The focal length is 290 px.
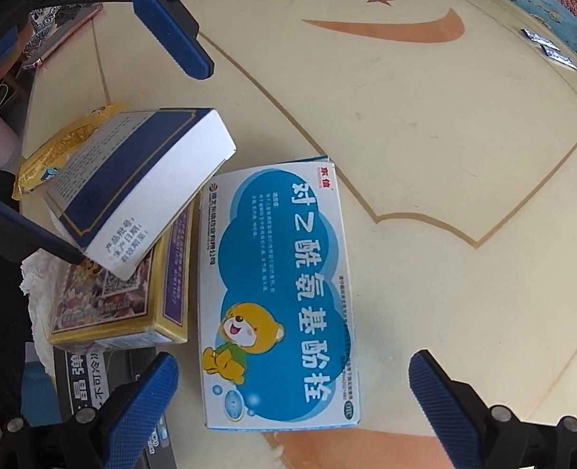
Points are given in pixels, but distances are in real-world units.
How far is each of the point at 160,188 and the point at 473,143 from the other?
0.180m

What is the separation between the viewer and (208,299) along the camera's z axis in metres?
0.109

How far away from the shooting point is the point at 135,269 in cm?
8.4

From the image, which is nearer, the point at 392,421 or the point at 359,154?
the point at 392,421

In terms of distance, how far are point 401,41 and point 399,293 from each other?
211mm

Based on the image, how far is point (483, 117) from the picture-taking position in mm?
163

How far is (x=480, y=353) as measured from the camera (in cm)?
11.2

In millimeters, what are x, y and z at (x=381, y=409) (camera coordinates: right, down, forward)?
(42, 77, 109)

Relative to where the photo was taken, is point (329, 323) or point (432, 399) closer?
point (432, 399)

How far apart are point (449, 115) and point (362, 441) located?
0.200 metres

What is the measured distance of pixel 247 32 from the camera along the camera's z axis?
0.210 m

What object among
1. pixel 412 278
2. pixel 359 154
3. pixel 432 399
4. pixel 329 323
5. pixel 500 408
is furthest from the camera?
pixel 359 154

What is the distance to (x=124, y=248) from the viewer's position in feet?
0.257

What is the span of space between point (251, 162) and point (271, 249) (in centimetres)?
6.5

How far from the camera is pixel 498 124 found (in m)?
0.161

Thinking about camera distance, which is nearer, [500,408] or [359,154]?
[500,408]

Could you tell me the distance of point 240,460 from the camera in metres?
0.104

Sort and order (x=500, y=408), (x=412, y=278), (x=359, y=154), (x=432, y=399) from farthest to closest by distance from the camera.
(x=359, y=154) → (x=412, y=278) → (x=432, y=399) → (x=500, y=408)

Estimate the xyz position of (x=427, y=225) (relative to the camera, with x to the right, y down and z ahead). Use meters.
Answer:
(0.071, -0.006, 0.137)

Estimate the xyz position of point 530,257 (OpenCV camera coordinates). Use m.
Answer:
(0.141, 0.008, 0.127)

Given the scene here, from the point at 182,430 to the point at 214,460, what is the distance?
0.022 m

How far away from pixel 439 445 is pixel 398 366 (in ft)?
0.162

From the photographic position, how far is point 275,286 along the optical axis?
10.8cm
